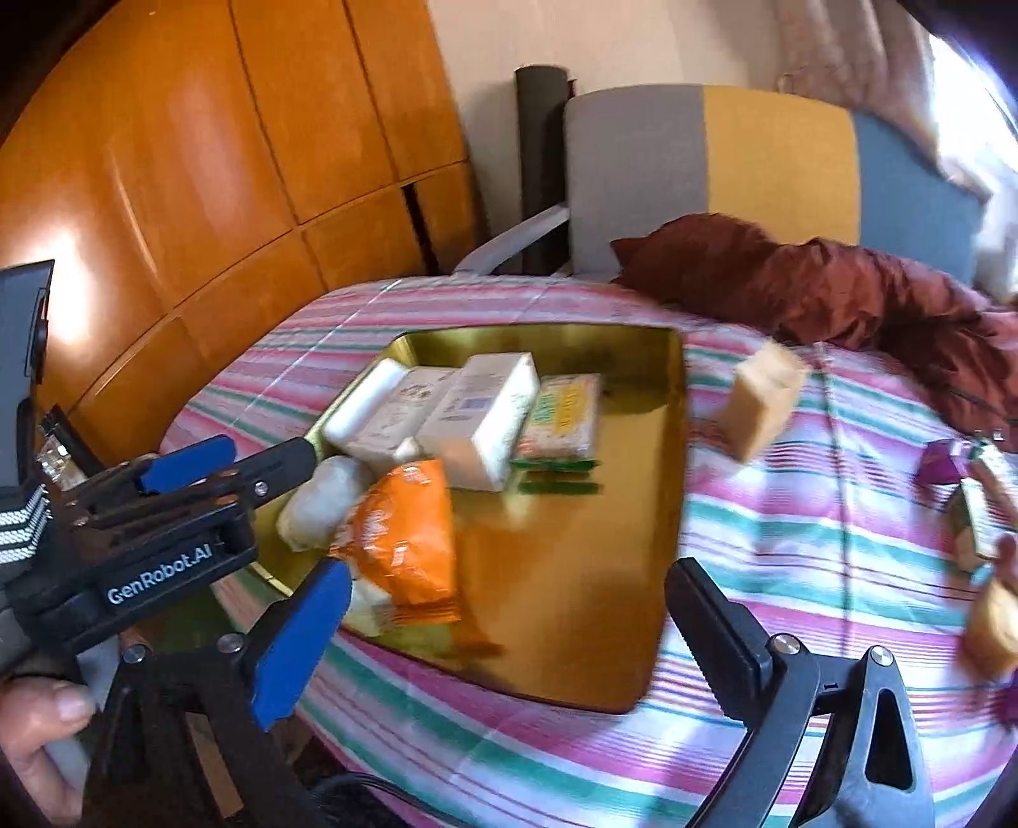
A hand sweeping in sideways from the left side of the frame would come level with which one first, the white cloth roll or the yellow-green packet near (560, 421)? -> the white cloth roll
With the camera looking straight north, which compass direction, west or east, leads from the white cloth roll toward the yellow-green packet near (560, 421)? -> east
